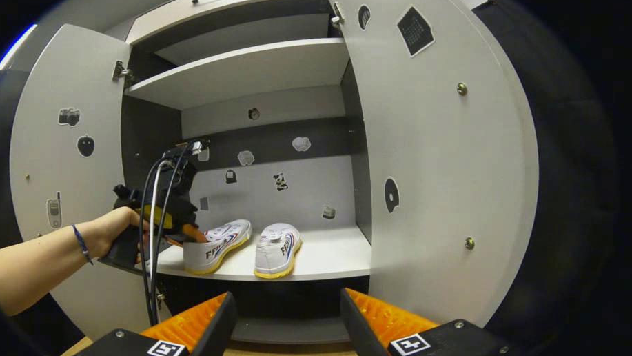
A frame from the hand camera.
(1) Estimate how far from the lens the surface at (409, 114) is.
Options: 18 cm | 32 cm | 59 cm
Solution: 18 cm
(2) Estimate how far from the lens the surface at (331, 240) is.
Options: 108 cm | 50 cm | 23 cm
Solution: 50 cm
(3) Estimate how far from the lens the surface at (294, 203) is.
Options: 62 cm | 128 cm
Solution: 62 cm
